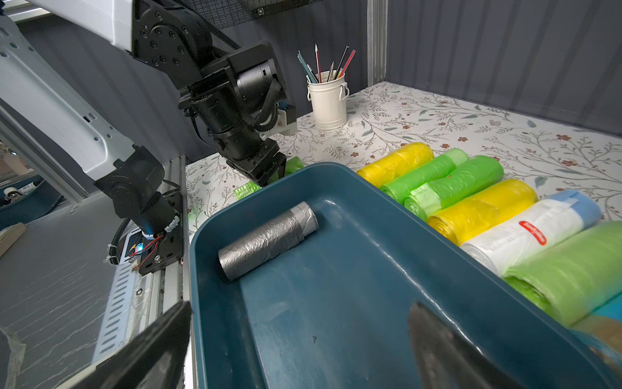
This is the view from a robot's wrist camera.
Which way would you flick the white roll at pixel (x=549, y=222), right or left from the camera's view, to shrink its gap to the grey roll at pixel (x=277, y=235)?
Left
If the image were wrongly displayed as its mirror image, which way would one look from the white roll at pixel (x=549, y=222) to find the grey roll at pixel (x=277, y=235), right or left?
Right
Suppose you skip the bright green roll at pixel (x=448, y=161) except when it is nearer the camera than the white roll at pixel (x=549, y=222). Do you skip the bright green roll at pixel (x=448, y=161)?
Yes
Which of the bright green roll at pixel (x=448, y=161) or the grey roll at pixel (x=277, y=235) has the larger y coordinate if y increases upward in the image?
The bright green roll
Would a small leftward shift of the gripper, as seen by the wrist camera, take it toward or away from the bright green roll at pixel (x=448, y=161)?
Away from
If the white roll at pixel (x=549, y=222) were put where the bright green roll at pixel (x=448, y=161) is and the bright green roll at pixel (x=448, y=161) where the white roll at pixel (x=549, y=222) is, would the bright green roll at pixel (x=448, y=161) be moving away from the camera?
No
